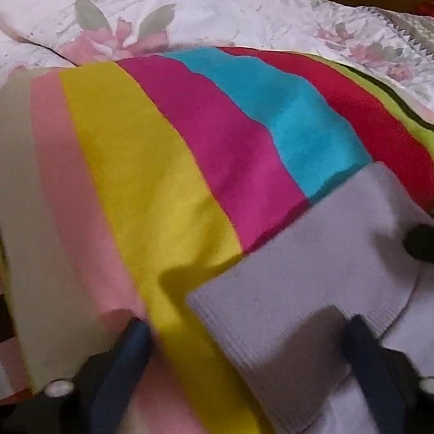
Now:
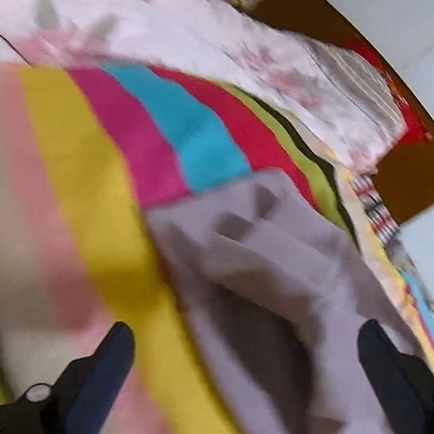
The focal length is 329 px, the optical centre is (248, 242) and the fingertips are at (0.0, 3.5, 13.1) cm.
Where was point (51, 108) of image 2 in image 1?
[94, 100]
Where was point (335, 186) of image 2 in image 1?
out of view
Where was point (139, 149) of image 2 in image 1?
[213, 130]
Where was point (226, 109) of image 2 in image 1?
[317, 75]
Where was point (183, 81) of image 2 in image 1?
[261, 55]
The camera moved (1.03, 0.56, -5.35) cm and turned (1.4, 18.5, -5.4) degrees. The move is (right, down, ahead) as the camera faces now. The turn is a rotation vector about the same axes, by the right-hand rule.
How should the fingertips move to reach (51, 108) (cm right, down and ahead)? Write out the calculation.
In image 1: (94, 100)
Lens distortion: too large to triangulate
Estimated depth ≈ 18.0 cm
Right of the camera ≈ -13.3 cm
Down from the camera ≈ -9.1 cm
Offset = (right, down, depth) - fingertips = (-13.3, -9.1, 18.0) - (0.0, 3.5, 13.1) = (-13.3, -12.6, 4.9) cm
Between the fingers? no
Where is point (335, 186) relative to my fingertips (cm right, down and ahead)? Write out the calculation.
In image 1: out of view, so can't triangulate
Estimated depth ≈ 35.7 cm
Right of the camera ≈ 9.8 cm
Down from the camera ≈ -6.2 cm
Offset = (right, down, depth) - fingertips = (9.8, -6.2, 35.7) - (0.0, 3.5, 13.1) = (9.8, -9.7, 22.6) cm
Between the fingers? no
